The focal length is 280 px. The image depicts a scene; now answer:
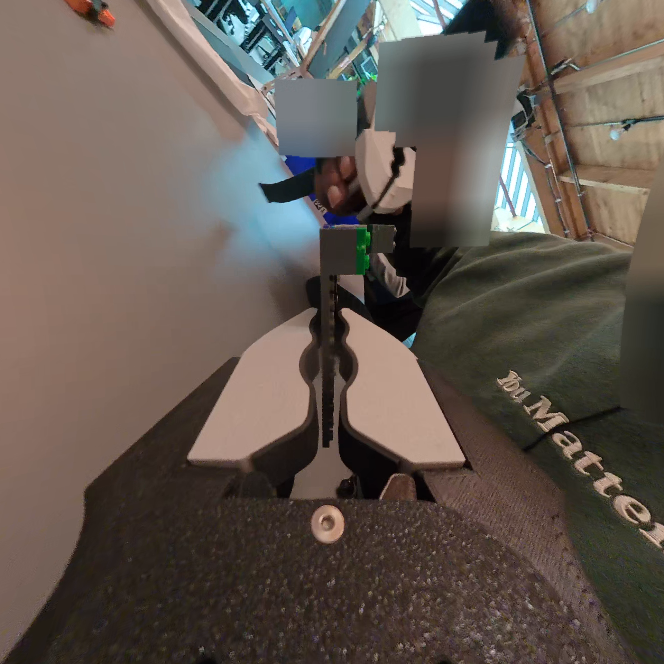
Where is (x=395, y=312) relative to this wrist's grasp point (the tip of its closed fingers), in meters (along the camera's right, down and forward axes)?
(0.257, -0.071, 0.983)

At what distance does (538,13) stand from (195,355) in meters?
5.858

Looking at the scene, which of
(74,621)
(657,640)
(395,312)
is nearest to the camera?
(74,621)

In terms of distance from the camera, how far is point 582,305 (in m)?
0.271

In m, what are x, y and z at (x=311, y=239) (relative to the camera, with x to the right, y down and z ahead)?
(-0.036, -0.159, 0.479)

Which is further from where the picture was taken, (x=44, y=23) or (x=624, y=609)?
(x=44, y=23)

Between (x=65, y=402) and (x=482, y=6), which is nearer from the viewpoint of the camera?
(x=65, y=402)

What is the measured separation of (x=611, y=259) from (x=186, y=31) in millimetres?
581

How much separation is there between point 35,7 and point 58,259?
0.222 metres

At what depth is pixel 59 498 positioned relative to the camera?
3.80 inches

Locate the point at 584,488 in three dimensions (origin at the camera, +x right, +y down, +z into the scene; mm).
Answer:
(167, 103, 184)

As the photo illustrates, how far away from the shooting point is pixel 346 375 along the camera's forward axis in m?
0.104

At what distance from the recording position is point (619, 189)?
3.399 meters

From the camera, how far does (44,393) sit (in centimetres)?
10.6

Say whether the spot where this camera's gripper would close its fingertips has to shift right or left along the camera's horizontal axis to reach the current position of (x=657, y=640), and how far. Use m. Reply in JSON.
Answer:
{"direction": "right", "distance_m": 0.159}

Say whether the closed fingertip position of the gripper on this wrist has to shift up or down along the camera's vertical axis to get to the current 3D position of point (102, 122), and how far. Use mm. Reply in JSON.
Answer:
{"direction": "up", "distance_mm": 141}

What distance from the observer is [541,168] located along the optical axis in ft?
14.623

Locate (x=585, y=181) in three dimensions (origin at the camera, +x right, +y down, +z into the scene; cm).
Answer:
(350.0, -208.3, 384.4)

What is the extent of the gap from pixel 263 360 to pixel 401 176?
174 mm

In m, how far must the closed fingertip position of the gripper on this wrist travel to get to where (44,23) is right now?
0.297

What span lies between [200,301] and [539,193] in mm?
6010

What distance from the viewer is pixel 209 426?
7.0 cm

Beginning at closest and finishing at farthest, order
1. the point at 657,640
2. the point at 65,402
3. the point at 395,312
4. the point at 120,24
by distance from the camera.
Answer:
1. the point at 65,402
2. the point at 657,640
3. the point at 120,24
4. the point at 395,312

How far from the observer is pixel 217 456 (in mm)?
64

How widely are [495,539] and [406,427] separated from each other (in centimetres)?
2.7

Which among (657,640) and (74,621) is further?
(657,640)

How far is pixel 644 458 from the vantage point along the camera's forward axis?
0.586ft
